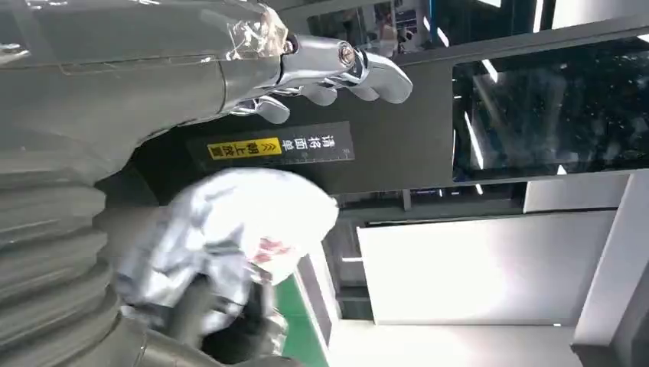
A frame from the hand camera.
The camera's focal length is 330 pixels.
(1) Using depth, how far is the point at (x=112, y=206) from the point at (x=220, y=166) in cm?
Solution: 13.7
(2) How far off is the point at (x=226, y=121) from whoever took this picture in cm?
Solution: 37.2
(3) How far off is the point at (x=220, y=166) from whoever took this picture in cm?
Solution: 41.0
(4) Give the depth of the point at (x=112, y=206) relative to the camera. Give it in cm.
Solution: 39.3
